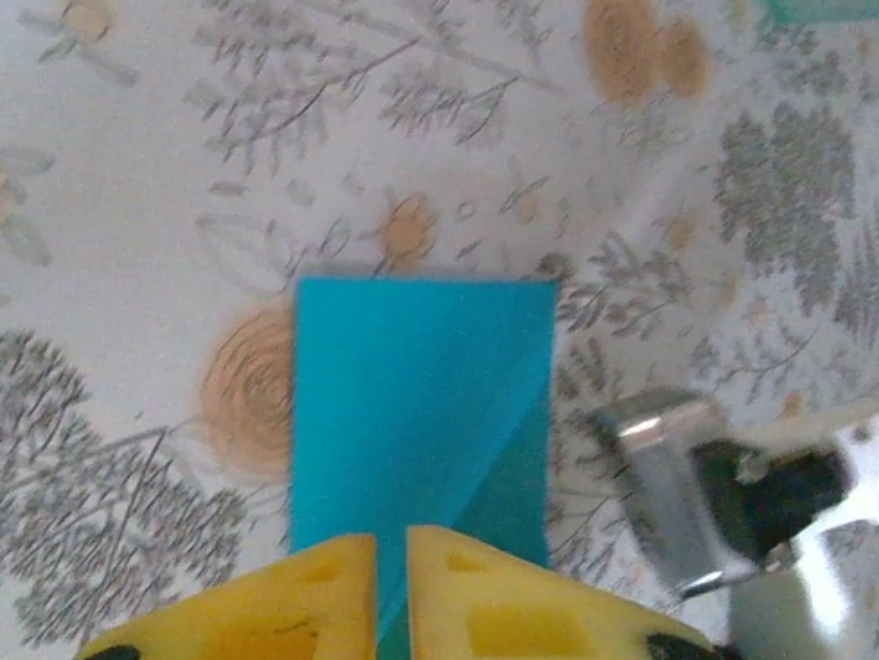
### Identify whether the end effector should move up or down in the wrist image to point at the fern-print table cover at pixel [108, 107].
Up

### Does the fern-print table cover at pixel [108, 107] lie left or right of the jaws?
Left

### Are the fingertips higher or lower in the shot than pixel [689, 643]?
Higher

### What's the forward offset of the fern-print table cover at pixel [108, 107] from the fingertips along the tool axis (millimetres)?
73 millimeters

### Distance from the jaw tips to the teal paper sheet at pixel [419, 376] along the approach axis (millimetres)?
90 millimeters

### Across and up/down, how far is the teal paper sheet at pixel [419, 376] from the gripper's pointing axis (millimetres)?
8 millimeters to the right and 26 millimeters down

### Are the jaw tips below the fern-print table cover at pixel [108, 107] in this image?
Yes

